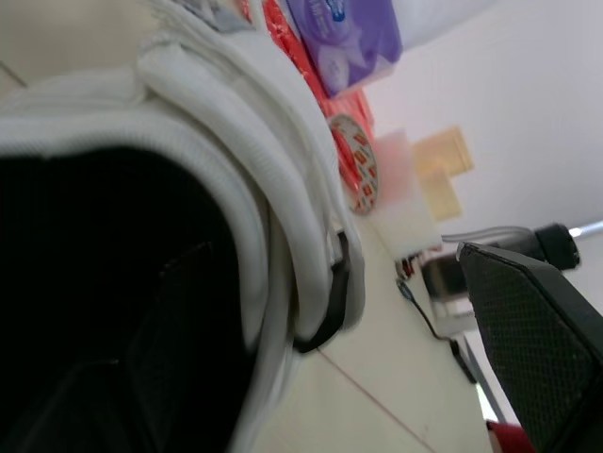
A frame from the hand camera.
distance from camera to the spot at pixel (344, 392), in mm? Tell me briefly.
Seen from the camera, the spot at pixel (344, 392) lies at a depth of 210 millimeters.
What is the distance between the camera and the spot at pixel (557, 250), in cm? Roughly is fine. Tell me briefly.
The spot at pixel (557, 250) is at a depth of 48 centimeters.
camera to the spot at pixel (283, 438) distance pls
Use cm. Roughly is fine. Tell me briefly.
From where the picture was taken, the spot at pixel (283, 438) is about 15 centimeters away.
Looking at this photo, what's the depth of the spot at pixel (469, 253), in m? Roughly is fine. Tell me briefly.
Relative to the camera, the spot at pixel (469, 253) sits at a depth of 0.10 meters.
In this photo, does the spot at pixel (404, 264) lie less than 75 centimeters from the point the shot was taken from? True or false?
True.
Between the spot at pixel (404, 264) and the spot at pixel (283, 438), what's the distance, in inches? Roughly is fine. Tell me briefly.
Straight-line distance, the spot at pixel (404, 264) to the spot at pixel (283, 438): 12 inches.
